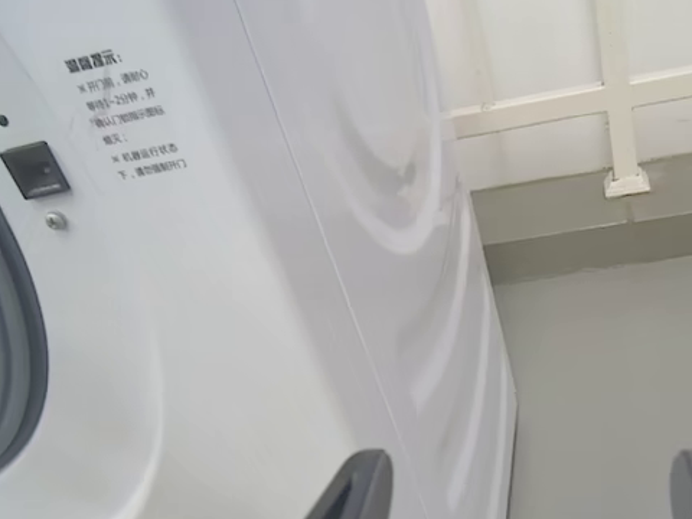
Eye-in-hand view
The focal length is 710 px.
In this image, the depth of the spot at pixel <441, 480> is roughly 430 millimeters.
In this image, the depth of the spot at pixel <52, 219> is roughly 329 millimeters.
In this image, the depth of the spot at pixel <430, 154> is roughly 517 millimeters.
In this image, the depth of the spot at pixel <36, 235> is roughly 337 millimeters.
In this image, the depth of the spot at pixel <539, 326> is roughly 868 millimeters.
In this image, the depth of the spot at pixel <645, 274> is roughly 887 millimeters.
